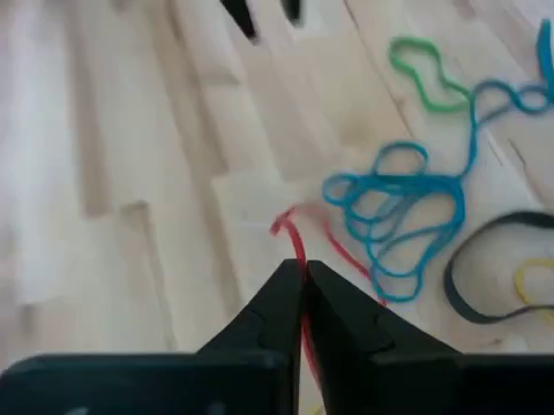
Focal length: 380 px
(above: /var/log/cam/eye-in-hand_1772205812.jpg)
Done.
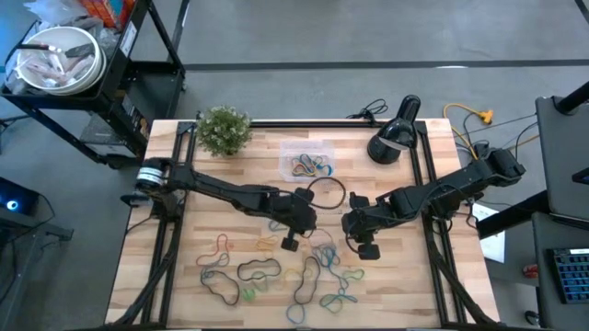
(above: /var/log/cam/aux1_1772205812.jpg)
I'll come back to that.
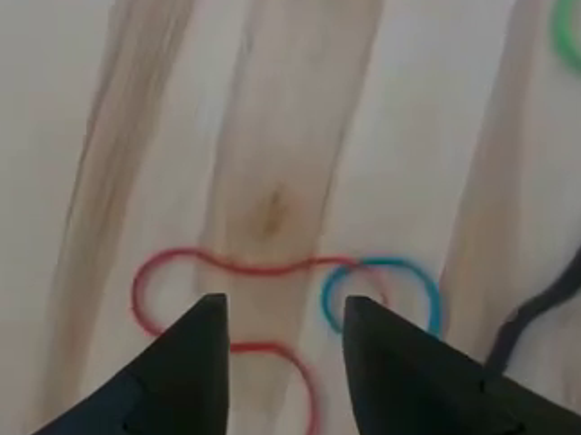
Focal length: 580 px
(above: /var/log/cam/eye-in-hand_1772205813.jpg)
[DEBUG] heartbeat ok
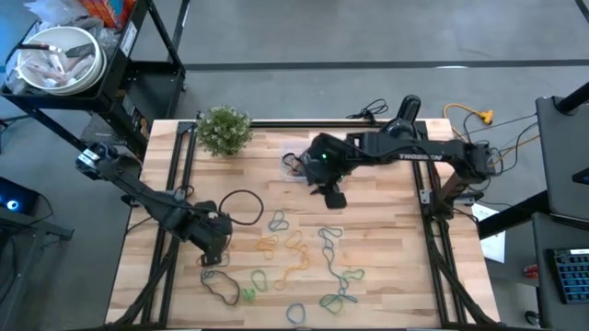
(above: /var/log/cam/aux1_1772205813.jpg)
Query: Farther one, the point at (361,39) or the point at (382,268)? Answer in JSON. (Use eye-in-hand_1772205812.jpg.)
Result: {"answer": "point at (361,39)"}
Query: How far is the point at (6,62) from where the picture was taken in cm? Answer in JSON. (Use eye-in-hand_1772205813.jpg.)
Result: {"answer_cm": 18}
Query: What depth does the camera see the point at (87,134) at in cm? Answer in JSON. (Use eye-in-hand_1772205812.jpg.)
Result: {"answer_cm": 27}
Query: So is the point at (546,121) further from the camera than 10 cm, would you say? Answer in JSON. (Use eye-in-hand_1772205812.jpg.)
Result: {"answer": true}
